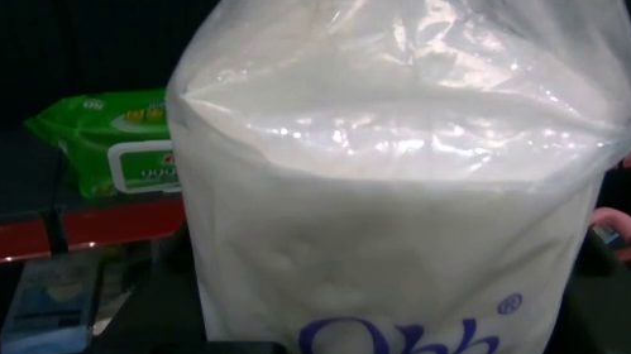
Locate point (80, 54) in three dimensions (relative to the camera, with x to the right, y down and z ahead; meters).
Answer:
(-0.324, -0.169, 0.586)

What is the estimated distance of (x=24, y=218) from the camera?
1.341 feet

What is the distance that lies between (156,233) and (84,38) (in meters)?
0.318

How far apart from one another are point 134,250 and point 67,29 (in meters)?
0.389

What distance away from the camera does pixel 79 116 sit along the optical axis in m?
0.376

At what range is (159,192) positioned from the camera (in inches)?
16.81

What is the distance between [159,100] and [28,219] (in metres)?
0.167

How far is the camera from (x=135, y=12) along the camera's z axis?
57.0 centimetres

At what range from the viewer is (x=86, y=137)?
0.369 metres

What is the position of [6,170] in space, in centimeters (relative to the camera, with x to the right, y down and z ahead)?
(-31.7, -0.8, 44.5)

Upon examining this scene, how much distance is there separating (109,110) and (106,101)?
0.015 metres

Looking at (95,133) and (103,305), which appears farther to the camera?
(103,305)

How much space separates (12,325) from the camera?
67.7 centimetres

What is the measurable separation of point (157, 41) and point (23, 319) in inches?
19.07

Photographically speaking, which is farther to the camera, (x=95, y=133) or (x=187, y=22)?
(x=187, y=22)

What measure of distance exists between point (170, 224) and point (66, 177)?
120 millimetres

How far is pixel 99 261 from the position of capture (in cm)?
75.8

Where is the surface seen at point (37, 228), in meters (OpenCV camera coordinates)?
(-0.266, 0.049, 0.414)

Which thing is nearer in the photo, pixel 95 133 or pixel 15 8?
pixel 95 133

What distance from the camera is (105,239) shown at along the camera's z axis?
1.405ft

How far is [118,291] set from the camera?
2.403 ft
